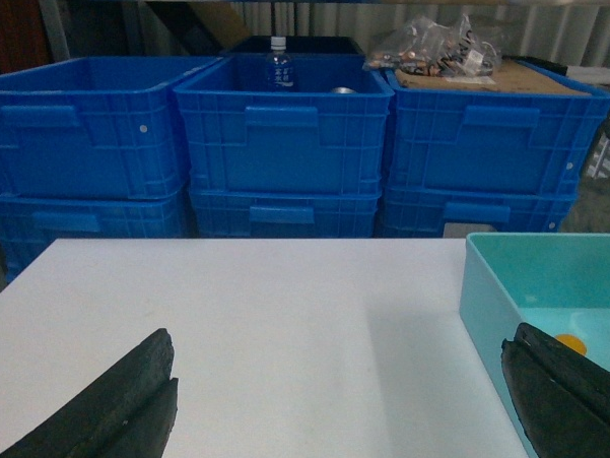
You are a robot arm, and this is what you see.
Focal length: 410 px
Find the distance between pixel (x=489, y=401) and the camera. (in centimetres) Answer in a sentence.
Along the camera's viewing axis, pixel (x=489, y=401) is 37.2 centimetres out.
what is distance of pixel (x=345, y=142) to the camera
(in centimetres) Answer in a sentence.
Pixel (x=345, y=142) lies at roughly 61.3 centimetres from the camera.
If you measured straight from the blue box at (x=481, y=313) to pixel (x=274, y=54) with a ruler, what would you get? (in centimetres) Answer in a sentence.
The actual distance between the blue box at (x=481, y=313) and pixel (x=274, y=54) is close to 69.0 centimetres.
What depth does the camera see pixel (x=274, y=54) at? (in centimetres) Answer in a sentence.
In camera coordinates, pixel (x=274, y=54) has a depth of 87.3 centimetres.
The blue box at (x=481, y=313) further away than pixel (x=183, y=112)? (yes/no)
No
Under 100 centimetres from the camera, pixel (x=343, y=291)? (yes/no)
Yes
